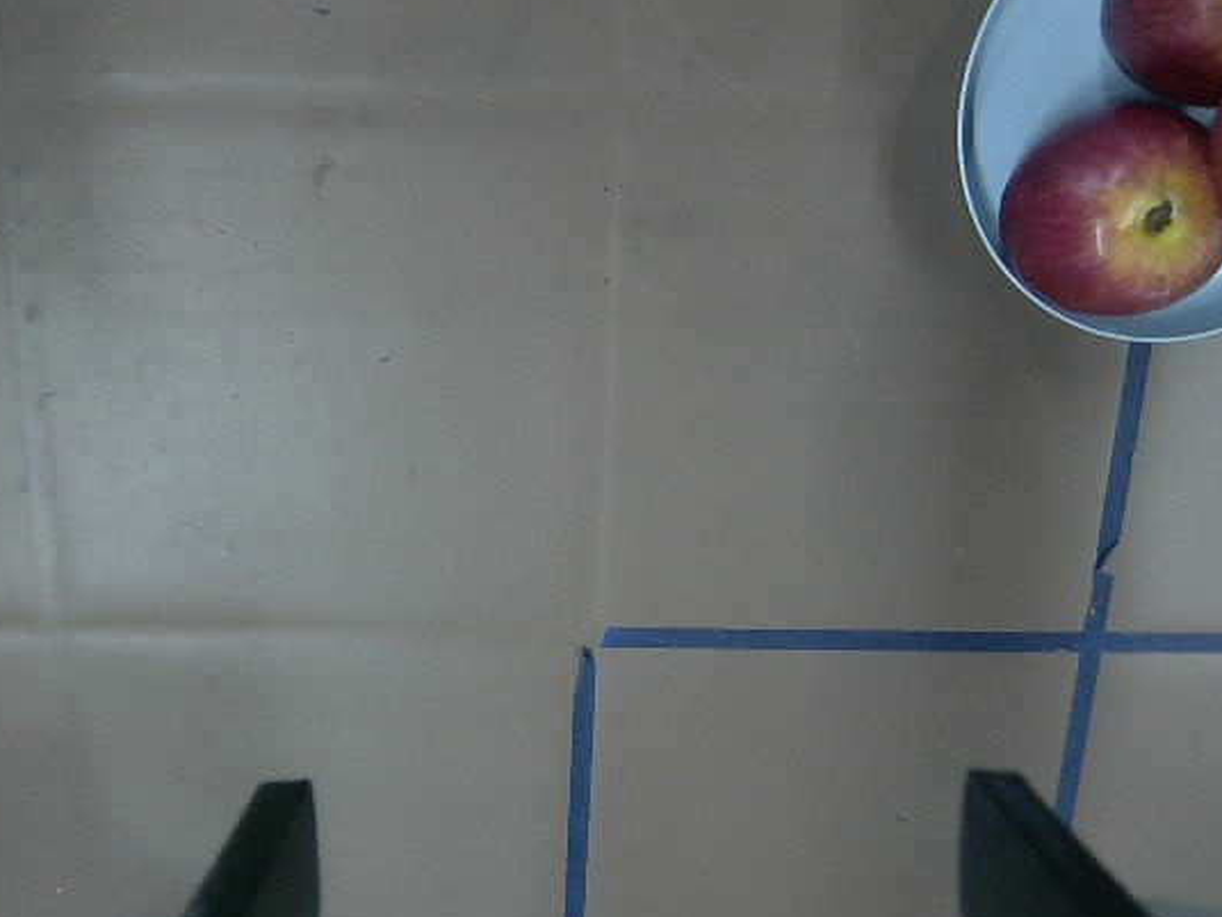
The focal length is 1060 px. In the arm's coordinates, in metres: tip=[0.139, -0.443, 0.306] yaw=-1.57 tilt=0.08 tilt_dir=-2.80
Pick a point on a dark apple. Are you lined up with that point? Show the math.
Dark apple: at (1120, 224)
Spot straight below the gripper: (568, 431)
Error right in the picture ≈ 0.197 m
Error up in the picture ≈ 0.084 m
Picture right, in the arm's axes = (cos(yaw), sin(yaw)) = (cos(-1.57), sin(-1.57)) = (0.001, -1.000)
Picture up, in the arm's axes = (-sin(yaw), cos(yaw)) = (1.000, 0.001)
Move = error right × picture right + error up × picture up = 0.197 × (0.001, -1.000) + 0.084 × (1.000, 0.001) = (0.084, -0.197) m
Goal = tip + move = (0.139, -0.443) + (0.084, -0.197) = (0.223, -0.640) m
Distance to move = √(0.084² + (-0.197)²) = 0.214 m
Lined up (within 0.02 m)? 0.214 ≥ 0.02, so no
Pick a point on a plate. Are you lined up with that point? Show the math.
Plate: at (1038, 71)
Spot straight below the gripper: (568, 431)
Error right in the picture ≈ 0.191 m
Error up in the picture ≈ 0.145 m
Picture right, in the arm's axes = (cos(yaw), sin(yaw)) = (cos(-1.57), sin(-1.57)) = (0.001, -1.000)
Picture up, in the arm's axes = (-sin(yaw), cos(yaw)) = (1.000, 0.001)
Move = error right × picture right + error up × picture up = 0.191 × (0.001, -1.000) + 0.145 × (1.000, 0.001) = (0.145, -0.191) m
Goal = tip + move = (0.139, -0.443) + (0.145, -0.191) = (0.284, -0.634) m
Distance to move = √(0.145² + (-0.191)²) = 0.240 m
Lined up (within 0.02 m)? 0.240 ≥ 0.02, so no
